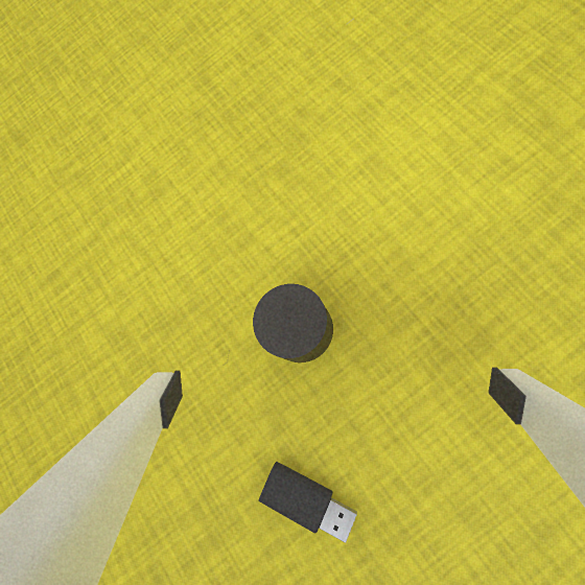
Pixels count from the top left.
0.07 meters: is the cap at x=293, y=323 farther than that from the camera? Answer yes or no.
Yes.

